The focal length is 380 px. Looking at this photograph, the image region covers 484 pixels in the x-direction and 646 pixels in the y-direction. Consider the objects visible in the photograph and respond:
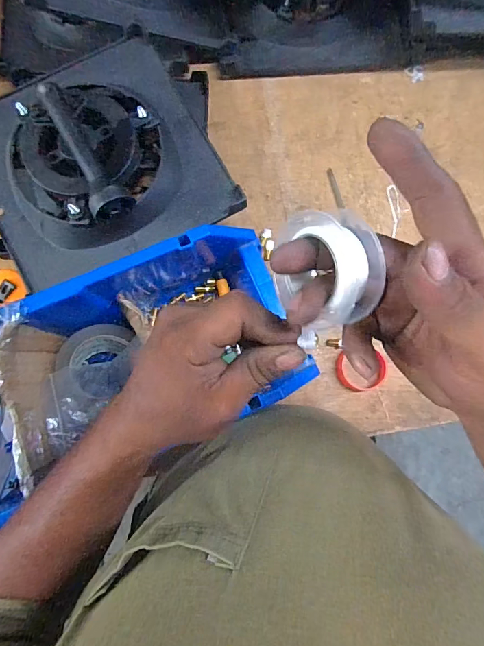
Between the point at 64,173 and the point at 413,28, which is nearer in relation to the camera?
the point at 64,173

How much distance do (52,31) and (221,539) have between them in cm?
71.5

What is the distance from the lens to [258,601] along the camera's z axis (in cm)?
19.2

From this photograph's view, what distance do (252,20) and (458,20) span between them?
308 millimetres

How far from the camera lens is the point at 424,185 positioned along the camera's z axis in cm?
16.8

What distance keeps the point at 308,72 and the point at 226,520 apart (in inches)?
26.43

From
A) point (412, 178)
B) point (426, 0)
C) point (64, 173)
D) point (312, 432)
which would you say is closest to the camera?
point (412, 178)

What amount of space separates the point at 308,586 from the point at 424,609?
5.5cm

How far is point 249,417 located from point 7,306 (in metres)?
0.268

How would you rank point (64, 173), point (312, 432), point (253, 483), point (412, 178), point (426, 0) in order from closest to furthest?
point (412, 178), point (253, 483), point (312, 432), point (64, 173), point (426, 0)

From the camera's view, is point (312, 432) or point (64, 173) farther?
point (64, 173)

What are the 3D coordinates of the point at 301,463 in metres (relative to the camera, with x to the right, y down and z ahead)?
(0.045, 0.105, 0.292)

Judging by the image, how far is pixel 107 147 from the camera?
0.444 meters

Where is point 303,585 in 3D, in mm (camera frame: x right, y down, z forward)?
(31, 136, 202)

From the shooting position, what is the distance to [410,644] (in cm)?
17.5

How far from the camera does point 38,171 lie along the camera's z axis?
0.439m

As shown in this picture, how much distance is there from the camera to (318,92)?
0.618 metres

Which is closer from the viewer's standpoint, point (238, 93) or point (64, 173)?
point (64, 173)

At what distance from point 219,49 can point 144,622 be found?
69.7 centimetres

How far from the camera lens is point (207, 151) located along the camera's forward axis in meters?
0.504

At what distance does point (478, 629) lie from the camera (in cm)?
17.7

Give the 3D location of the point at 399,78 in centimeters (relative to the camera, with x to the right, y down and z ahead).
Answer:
(25.8, -40.6, 62.0)

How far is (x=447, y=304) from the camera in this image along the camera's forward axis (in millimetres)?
153
